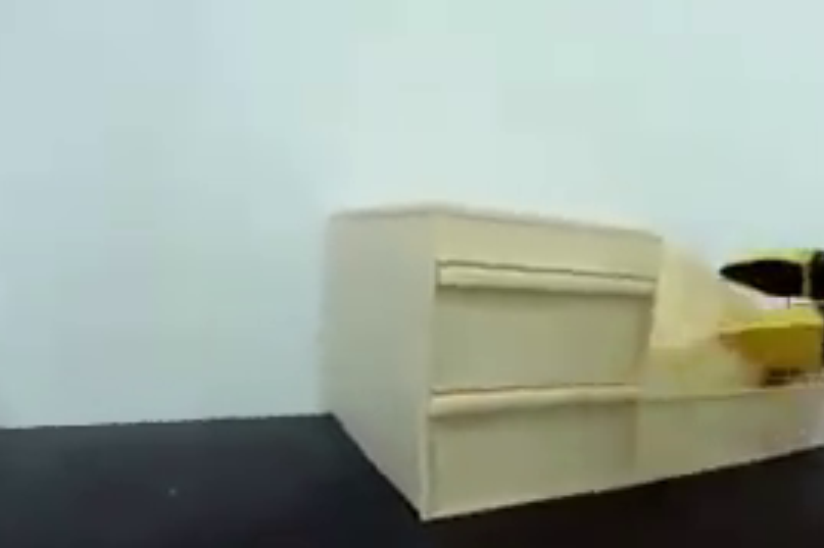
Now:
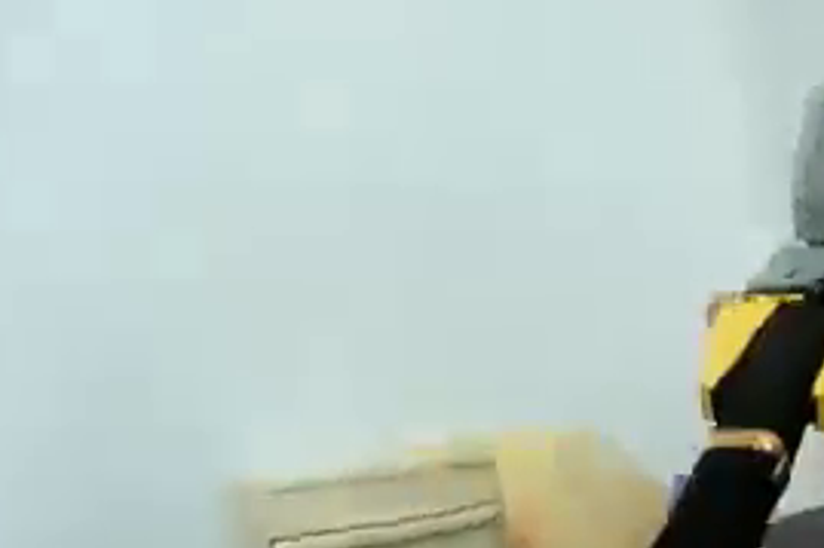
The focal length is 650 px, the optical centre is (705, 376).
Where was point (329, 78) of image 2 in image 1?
out of view
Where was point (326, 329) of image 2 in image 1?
[473, 85]
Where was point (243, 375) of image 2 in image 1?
[380, 112]
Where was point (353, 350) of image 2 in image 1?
[495, 112]
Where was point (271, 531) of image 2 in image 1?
[440, 253]
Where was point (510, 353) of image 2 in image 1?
[639, 154]
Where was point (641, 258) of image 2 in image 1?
[773, 101]
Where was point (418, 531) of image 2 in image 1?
[580, 286]
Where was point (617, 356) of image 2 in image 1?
[731, 185]
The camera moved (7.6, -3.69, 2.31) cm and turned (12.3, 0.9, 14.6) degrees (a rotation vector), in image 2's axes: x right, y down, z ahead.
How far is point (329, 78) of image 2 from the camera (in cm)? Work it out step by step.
Same point in image 1: out of view, so can't triangulate
Depth ≈ 46.4 cm
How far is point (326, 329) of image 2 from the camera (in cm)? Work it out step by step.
Same point in image 1: (473, 85)
Lens distortion: too large to triangulate
Depth ≈ 45.5 cm
